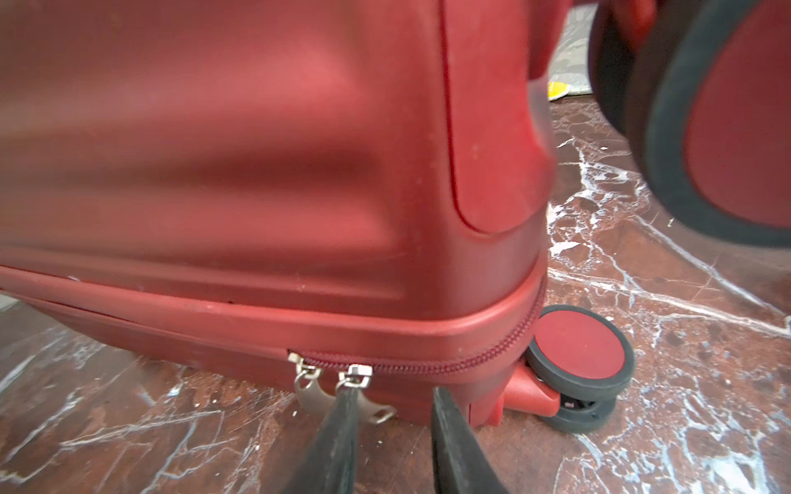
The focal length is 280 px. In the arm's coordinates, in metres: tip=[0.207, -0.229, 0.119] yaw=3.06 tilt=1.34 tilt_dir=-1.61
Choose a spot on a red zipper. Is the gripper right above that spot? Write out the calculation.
Red zipper: pixel (328, 361)
Where the gripper would land: (430, 484)
Offset right in the image ≈ -0.025 m
Offset up in the image ≈ 0.015 m
Image right, in the arm's axes = (cos(yaw), sin(yaw)) = (cos(3.06), sin(3.06)) = (-0.997, 0.082)
Image up, in the arm's axes = (-sin(yaw), cos(yaw)) = (-0.082, -0.997)
Move = offset right × image right + offset up × image up = -0.025 × (-0.997, 0.082) + 0.015 × (-0.082, -0.997) = (0.024, -0.017) m
Goal = tip + move = (0.207, -0.229) + (0.024, -0.017) = (0.231, -0.246) m
Length of the move = √(0.024² + (-0.017)²) = 0.029 m
Lined up (within 0.02 m)? 0.029 ≥ 0.02, so no
